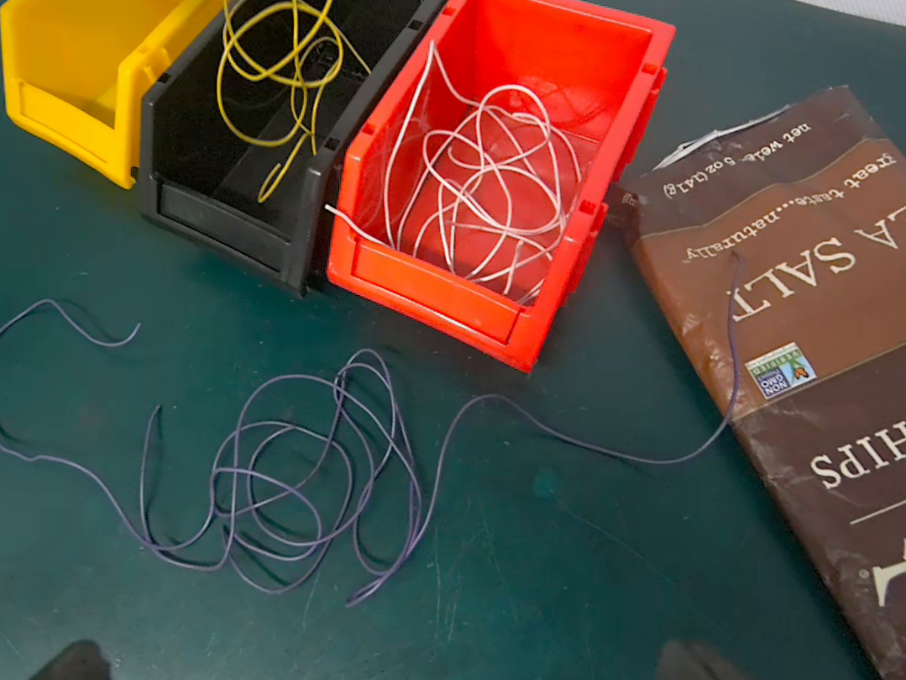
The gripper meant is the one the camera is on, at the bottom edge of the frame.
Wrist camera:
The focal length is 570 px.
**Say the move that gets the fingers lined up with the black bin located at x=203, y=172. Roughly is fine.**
116 millimetres to the left and 23 millimetres up to line up with the black bin located at x=203, y=172.

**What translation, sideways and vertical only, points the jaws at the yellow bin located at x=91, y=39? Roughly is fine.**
Shift 205 millimetres to the left and 95 millimetres up.

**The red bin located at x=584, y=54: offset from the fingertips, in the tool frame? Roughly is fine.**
The hand-frame displacement from the fingertips to the red bin located at x=584, y=54 is 119 millimetres to the right, 86 millimetres up and 312 millimetres forward.

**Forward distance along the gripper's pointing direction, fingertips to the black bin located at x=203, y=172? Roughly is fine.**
Around 312 millimetres to go.

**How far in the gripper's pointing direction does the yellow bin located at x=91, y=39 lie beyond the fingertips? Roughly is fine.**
Around 383 millimetres forward.

